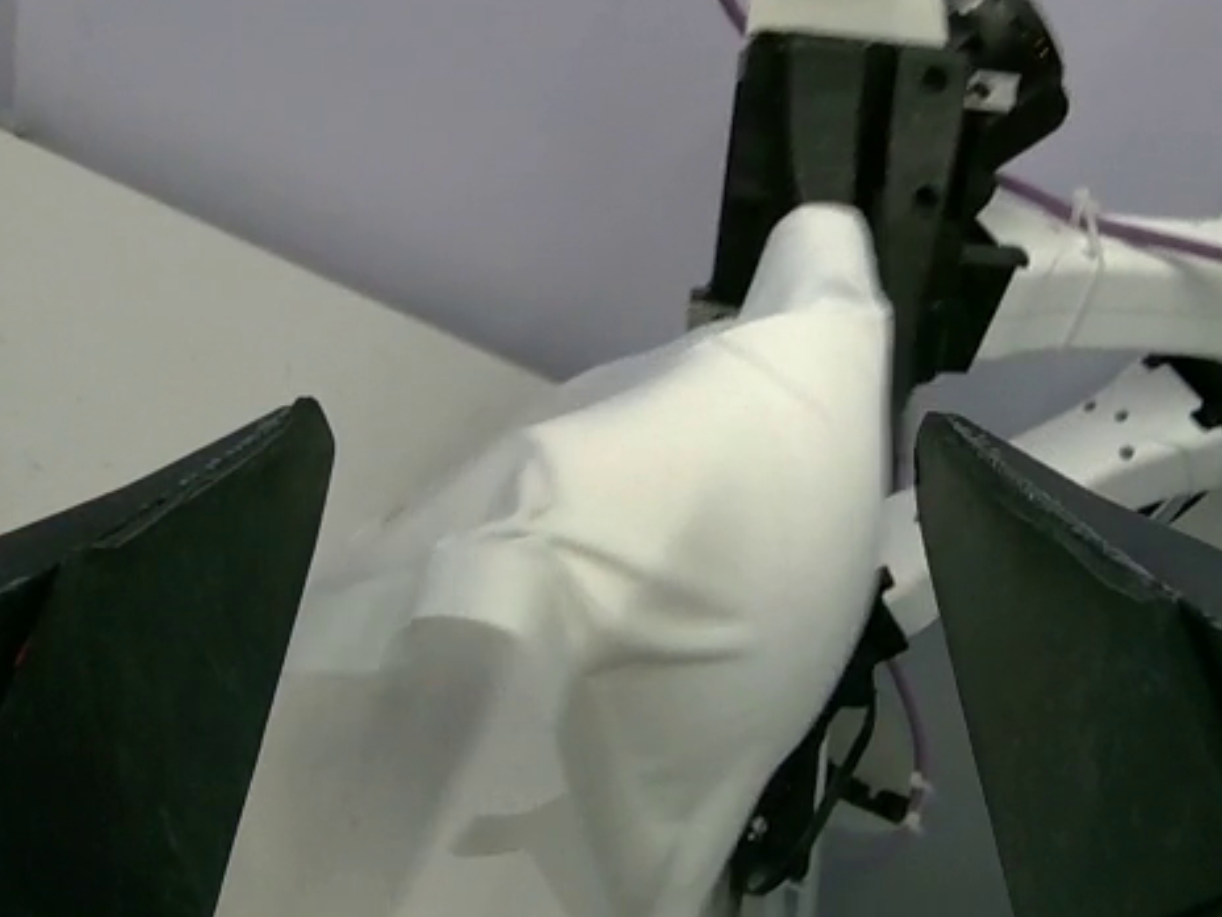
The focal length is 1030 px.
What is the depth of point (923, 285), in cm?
27.7
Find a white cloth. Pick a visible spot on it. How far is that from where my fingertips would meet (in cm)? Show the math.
Where the fingertips would meet: at (618, 430), depth ≈ 14.9 cm
White cloth: at (596, 636), depth ≈ 19.7 cm
Ahead = object depth − fingertip depth = 19.7 − 14.9 = 4.8 cm
Right of the fingertips ≈ -0.6 cm
Down from the fingertips ≈ 4.5 cm
Straight-line distance = √(ahead² + right² + down²) = √(4.8² + (-0.6)² + 4.5²) = 6.6 cm
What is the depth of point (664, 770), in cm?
21.5
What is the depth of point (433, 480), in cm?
71.3
